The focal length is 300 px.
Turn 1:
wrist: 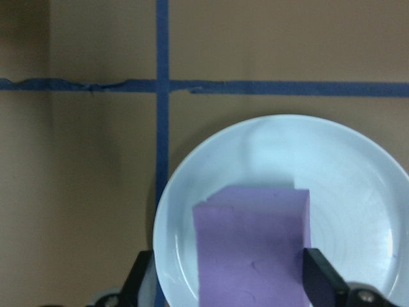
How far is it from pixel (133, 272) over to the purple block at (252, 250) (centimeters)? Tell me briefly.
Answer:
About 5.9 cm.
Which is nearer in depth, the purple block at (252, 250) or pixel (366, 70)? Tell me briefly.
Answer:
I'd say the purple block at (252, 250).
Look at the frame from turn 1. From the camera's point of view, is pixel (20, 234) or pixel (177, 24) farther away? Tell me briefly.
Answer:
The more distant is pixel (20, 234).
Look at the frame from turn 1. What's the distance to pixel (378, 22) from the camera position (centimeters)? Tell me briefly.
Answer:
It's about 19.6 cm away.
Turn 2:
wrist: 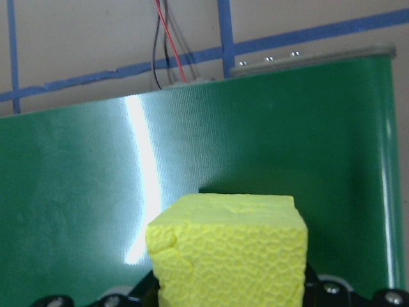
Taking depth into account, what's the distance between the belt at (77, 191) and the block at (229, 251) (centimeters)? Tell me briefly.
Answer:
I'd say 13.4 cm.
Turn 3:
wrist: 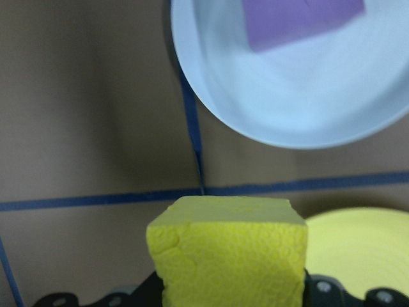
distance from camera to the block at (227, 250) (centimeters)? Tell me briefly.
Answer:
I'd estimate 11.8 cm.
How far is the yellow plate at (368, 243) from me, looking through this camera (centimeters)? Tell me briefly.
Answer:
About 24.6 cm.
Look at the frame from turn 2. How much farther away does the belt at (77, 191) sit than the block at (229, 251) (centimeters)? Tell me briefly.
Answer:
That's about 9.0 cm.
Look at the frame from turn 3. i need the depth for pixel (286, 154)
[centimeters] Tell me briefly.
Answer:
About 23.9 cm from the camera.
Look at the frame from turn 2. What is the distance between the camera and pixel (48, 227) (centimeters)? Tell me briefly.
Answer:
It's about 21.3 cm away.
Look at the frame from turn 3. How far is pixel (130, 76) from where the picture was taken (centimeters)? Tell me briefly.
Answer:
It's 24.7 cm away.
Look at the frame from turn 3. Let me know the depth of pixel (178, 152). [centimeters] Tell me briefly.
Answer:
Looks like 25.8 cm.
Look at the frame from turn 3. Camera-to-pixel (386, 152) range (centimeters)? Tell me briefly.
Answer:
22.4 cm or so.
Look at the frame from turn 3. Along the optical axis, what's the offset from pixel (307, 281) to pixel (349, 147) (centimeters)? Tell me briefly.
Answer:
11.0 cm farther.
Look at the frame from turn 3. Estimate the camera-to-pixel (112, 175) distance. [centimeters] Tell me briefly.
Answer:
The camera is 27.6 cm from pixel (112, 175).
